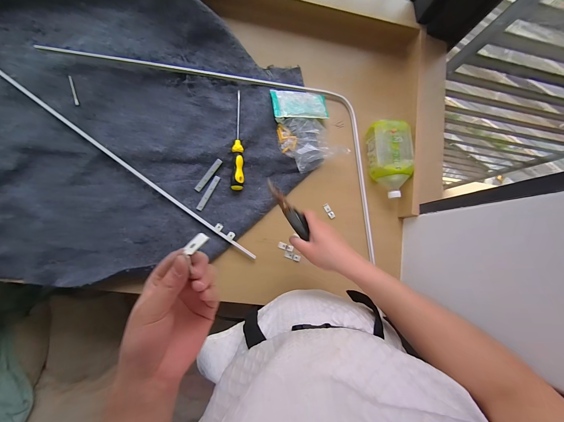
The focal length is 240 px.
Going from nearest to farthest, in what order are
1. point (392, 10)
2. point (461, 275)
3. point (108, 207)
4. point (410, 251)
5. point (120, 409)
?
point (120, 409) < point (461, 275) < point (108, 207) < point (410, 251) < point (392, 10)

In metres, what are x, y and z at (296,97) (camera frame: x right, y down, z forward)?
(0.038, -0.292, 0.622)

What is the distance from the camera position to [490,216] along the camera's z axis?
0.426m

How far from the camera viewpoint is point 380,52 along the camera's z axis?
2.339 feet

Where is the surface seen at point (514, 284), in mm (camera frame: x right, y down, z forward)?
(388, 123, 403)

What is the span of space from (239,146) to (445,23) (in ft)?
1.993

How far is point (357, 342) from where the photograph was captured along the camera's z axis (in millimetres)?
295

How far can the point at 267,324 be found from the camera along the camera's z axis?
0.386 metres

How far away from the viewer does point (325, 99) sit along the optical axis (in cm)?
65.4

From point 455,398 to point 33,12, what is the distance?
3.478ft

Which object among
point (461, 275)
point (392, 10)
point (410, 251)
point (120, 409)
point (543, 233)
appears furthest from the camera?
point (392, 10)

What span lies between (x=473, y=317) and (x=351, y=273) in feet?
0.976

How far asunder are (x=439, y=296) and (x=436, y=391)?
1.033ft

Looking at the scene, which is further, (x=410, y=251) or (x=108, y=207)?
(x=410, y=251)

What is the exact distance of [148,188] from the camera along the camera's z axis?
1.869 ft

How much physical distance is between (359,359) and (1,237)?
73.3 cm

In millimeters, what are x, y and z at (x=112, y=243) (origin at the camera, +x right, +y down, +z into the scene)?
(-385, 74, 549)

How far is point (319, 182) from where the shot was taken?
24.83 inches

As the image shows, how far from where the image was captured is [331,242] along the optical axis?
41.5 cm

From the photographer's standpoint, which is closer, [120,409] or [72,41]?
[120,409]

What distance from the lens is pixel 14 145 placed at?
541mm

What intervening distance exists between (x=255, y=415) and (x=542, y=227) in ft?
1.479

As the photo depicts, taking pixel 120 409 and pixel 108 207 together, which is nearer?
pixel 120 409
